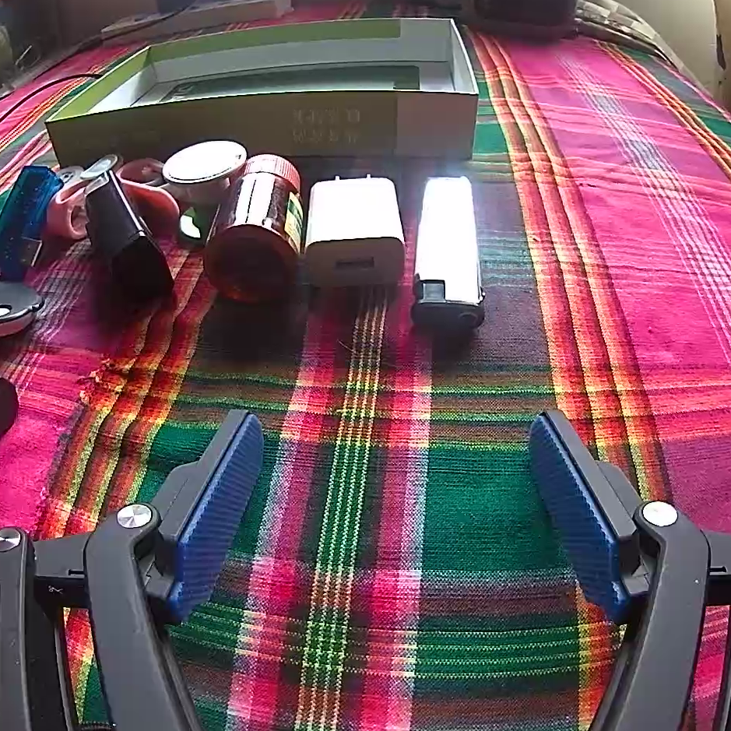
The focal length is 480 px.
- Any idea how wide the white charger is, in centimetres? Format: JSON
- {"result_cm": 3.1}
- What's the camera depth reading for the white charger, in centimetres? Format: JSON
- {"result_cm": 15.2}
- Could you tell me how far apart the shallow olive-green cardboard box seen at (327, 100) and the white charger seen at (353, 237) really are, in centimetres? Format: JSON
- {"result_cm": 9.3}
- Which is nearer to the camera, would you say: the shallow olive-green cardboard box seen at (327, 100) or the plaid cloth? Format: JSON
- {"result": "plaid cloth"}
